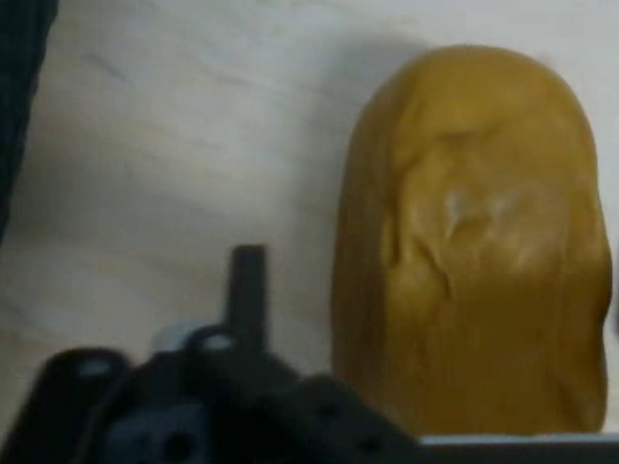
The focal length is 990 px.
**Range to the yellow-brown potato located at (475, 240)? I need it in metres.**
Looks like 0.17m.

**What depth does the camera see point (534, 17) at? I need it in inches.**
9in or so.

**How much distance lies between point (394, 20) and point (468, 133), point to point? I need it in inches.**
My estimate is 2in.

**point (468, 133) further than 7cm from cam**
Yes.

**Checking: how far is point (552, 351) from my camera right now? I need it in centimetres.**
The camera is 17cm from point (552, 351).

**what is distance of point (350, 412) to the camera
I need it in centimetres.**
Depth: 12cm.

